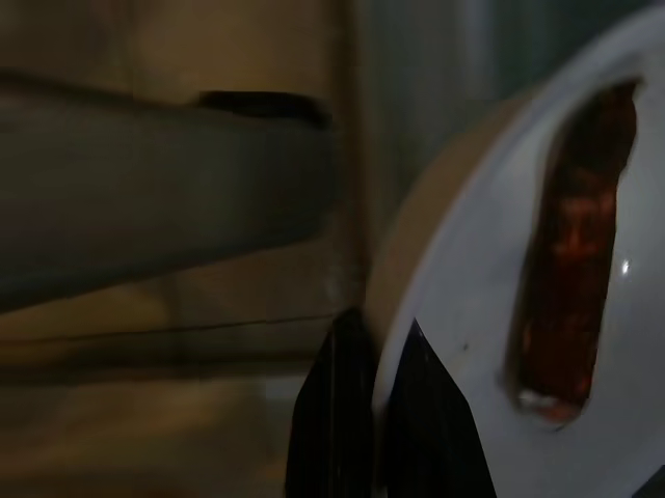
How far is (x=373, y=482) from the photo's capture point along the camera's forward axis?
0.066 meters

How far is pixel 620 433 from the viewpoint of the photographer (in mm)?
155

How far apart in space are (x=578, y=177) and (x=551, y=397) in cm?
7.2

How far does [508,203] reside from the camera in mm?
118

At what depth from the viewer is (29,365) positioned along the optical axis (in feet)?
2.754

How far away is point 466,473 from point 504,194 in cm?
7.6

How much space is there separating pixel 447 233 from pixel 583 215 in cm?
7.0

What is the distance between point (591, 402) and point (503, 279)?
70 mm

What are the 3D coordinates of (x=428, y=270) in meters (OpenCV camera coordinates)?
(0.016, 0.004, 0.071)

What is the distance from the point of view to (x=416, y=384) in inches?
2.83

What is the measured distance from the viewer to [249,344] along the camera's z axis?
2.738ft

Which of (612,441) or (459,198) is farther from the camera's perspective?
(612,441)

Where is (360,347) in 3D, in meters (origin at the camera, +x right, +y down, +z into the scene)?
(0.005, 0.019, 0.079)

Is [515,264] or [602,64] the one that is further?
[515,264]

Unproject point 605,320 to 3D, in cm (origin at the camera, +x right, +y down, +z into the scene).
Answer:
(9.7, 2.7, 14.9)

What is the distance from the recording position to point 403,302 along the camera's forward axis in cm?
7.3

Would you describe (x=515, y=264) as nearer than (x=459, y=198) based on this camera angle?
No

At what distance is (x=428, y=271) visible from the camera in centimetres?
7.1

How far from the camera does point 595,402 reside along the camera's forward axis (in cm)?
15.3
